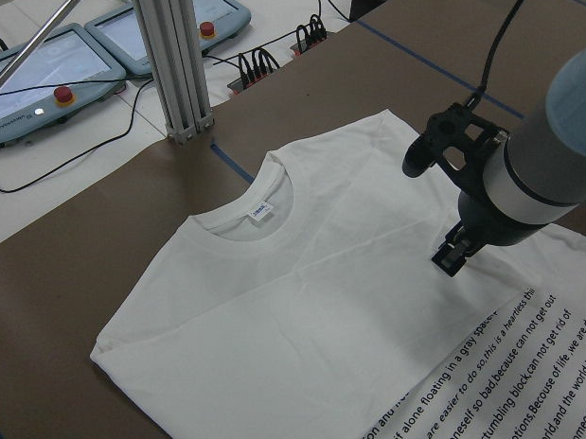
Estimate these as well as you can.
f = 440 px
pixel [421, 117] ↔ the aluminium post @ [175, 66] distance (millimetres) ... 379
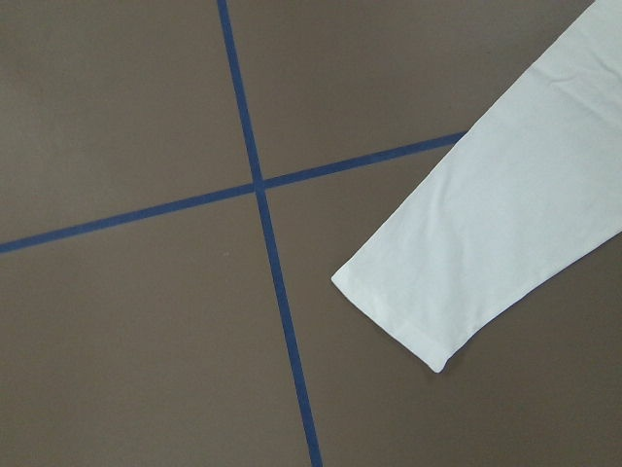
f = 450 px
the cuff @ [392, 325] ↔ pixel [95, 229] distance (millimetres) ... 314
